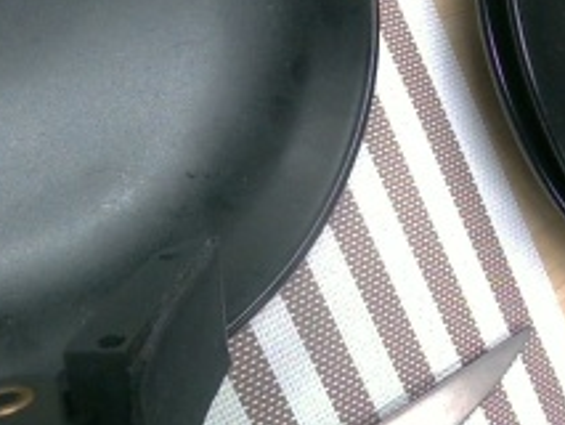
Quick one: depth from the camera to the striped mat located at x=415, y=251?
17.9 cm
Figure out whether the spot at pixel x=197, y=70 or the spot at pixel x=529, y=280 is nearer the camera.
the spot at pixel x=197, y=70
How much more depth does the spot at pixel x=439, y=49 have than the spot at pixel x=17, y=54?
5.5 cm
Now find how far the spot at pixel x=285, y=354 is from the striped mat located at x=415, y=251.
5.3 cm
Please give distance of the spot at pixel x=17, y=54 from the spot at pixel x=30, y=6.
1.2 cm
